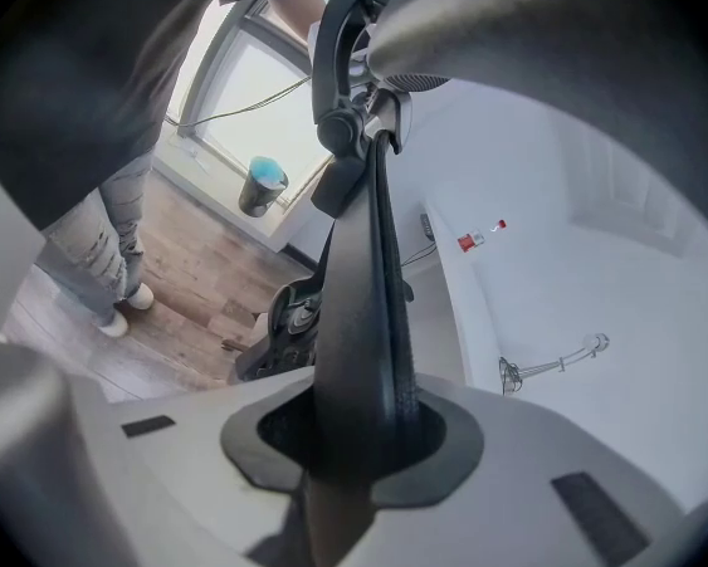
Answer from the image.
pixel column 533, row 247 depth from viewpoint	88 cm
sensor-to-pixel column 518, row 223 distance	81 cm
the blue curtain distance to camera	no blue curtain in view
the teal bin camera depth	89 cm
